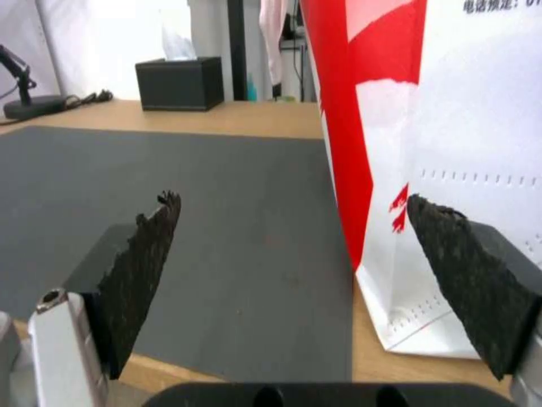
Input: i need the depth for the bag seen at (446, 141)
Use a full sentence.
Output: From the viewpoint of this photo, the bag seen at (446, 141) is 15.7 cm away.
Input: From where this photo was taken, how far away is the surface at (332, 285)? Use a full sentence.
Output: The surface at (332, 285) appears at a camera distance of 25.0 cm.
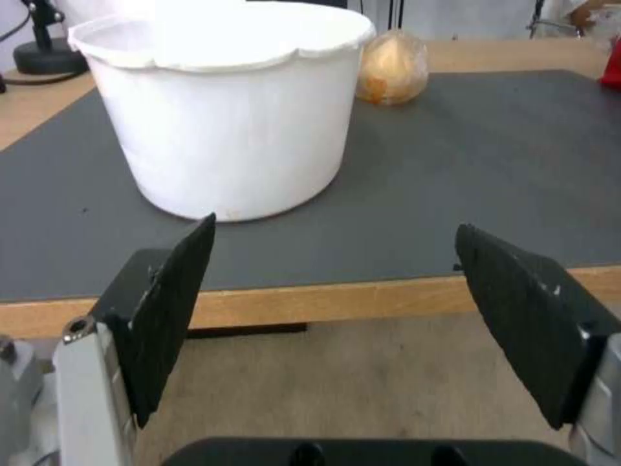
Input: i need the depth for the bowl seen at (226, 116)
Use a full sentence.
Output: From the viewpoint of this photo, the bowl seen at (226, 116) is 18.7 cm away.
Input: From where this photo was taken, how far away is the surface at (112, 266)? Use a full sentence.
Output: The surface at (112, 266) appears at a camera distance of 20.6 cm.
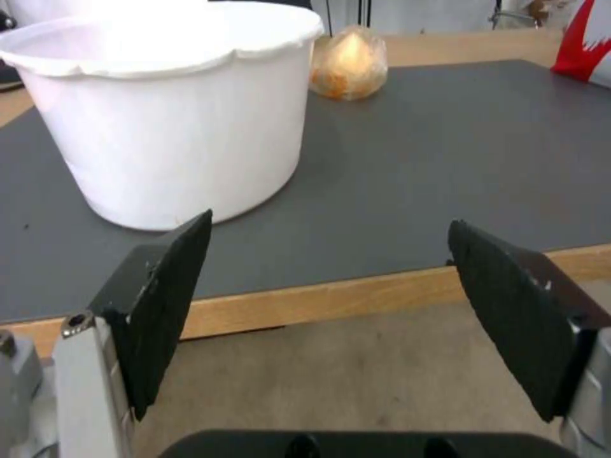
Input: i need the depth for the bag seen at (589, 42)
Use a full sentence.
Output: From the viewpoint of this photo, the bag seen at (589, 42) is 42.6 cm away.
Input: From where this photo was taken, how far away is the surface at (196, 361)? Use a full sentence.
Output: The surface at (196, 361) appears at a camera distance of 109.4 cm.
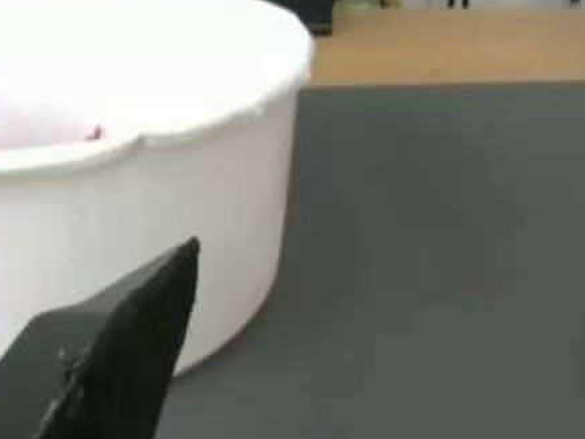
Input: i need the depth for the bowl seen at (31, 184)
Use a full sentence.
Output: From the viewpoint of this photo, the bowl seen at (31, 184) is 23.2 cm away.
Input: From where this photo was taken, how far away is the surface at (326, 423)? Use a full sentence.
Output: The surface at (326, 423) appears at a camera distance of 27.3 cm.
